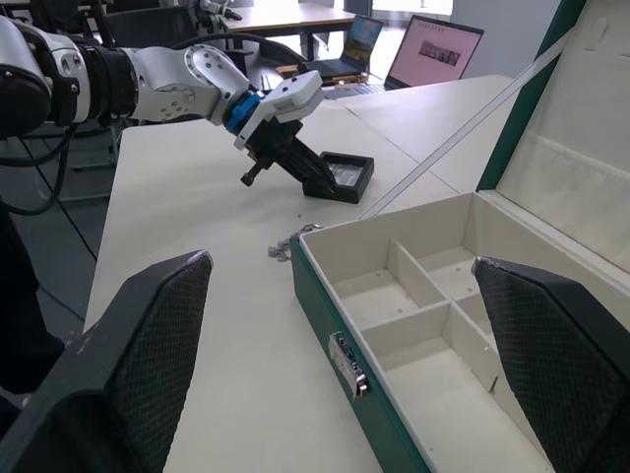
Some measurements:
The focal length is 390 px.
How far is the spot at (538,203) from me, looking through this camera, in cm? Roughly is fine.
~30 cm
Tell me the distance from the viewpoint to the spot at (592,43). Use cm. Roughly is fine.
~26 cm
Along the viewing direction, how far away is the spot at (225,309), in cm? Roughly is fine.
~31 cm
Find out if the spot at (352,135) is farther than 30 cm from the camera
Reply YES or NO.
YES
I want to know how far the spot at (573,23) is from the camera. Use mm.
~272 mm
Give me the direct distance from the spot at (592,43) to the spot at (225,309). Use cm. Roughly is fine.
~33 cm
